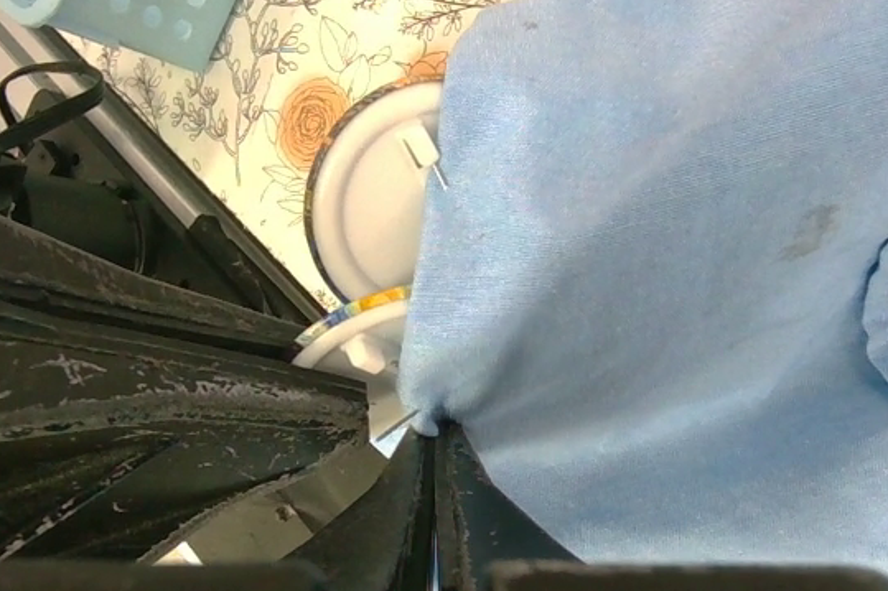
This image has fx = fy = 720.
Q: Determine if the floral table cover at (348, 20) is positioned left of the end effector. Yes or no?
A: yes
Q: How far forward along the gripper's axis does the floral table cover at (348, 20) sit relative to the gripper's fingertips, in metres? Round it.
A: About 0.21 m, forward only.
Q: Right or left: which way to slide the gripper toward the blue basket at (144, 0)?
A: Left, that's it.
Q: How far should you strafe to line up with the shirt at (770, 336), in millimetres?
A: It's 74 mm right.
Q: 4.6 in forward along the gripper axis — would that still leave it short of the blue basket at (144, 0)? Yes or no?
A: yes
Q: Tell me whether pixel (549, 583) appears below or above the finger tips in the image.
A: In the image, pixel (549, 583) is below the finger tips.
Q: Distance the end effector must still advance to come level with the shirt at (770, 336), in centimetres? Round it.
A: 2 cm more.
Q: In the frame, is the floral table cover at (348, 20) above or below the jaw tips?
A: The floral table cover at (348, 20) appears above the jaw tips in the frame.
